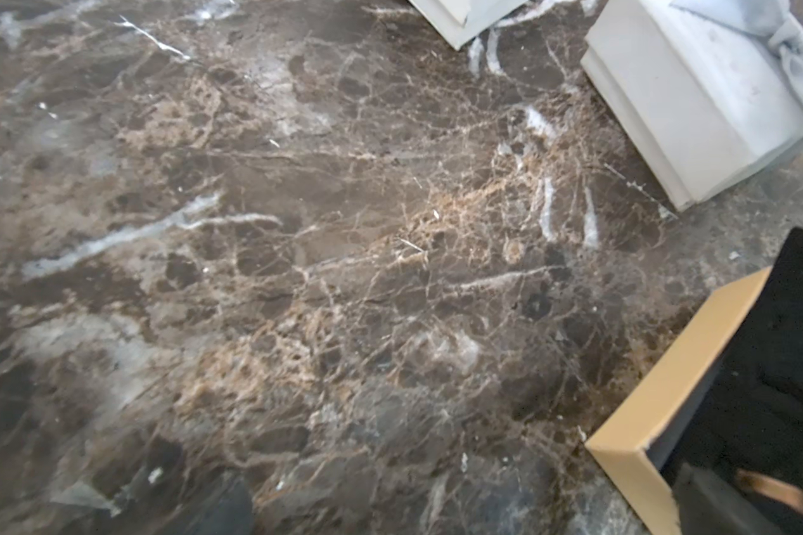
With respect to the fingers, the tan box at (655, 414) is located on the right.
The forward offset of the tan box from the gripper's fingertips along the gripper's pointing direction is 1.8cm.
